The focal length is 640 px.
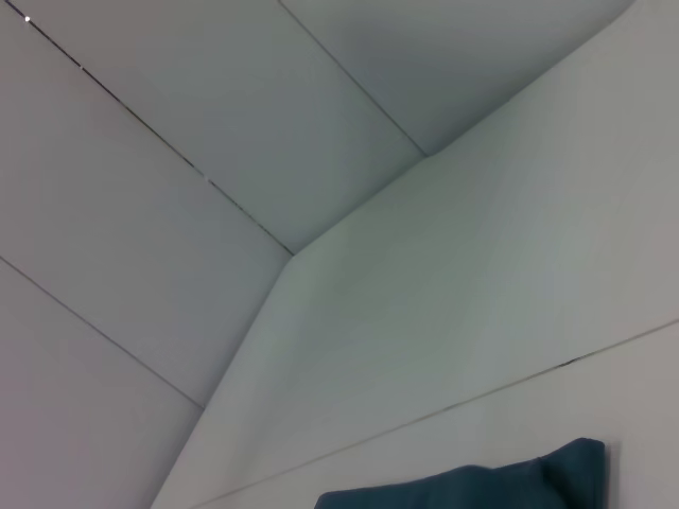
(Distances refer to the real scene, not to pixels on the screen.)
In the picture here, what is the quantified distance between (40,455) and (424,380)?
59.4 centimetres

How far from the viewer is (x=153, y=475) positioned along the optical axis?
97.1 cm

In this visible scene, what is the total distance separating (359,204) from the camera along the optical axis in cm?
117.0

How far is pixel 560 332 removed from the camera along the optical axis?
1.573ft

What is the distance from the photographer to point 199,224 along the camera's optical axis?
3.909ft

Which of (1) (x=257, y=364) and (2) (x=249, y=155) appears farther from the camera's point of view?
(2) (x=249, y=155)

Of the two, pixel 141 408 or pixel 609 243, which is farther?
pixel 141 408

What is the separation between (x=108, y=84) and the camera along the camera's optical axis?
1.143 metres

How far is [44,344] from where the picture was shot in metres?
0.940

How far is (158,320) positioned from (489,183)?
595 millimetres

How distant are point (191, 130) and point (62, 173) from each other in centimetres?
23.2

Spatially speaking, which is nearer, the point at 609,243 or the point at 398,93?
the point at 609,243

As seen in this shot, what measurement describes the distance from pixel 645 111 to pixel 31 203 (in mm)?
861

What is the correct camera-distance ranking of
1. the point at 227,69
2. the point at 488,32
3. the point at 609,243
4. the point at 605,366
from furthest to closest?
the point at 227,69 > the point at 488,32 > the point at 609,243 > the point at 605,366

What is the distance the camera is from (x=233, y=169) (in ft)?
3.921

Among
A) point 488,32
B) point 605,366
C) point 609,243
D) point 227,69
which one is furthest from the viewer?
point 227,69

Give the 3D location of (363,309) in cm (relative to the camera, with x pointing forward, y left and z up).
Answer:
(81.9, -2.3, -6.7)

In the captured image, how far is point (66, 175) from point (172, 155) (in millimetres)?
208

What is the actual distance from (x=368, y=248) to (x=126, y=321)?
406 millimetres

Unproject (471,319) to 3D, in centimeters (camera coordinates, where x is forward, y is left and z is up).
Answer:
(59.2, -11.6, -5.8)

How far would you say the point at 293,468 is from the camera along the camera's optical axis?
66.3 cm

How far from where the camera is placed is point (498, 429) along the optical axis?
457mm

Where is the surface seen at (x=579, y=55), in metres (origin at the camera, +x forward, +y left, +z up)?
(0.858, -0.310, 0.266)
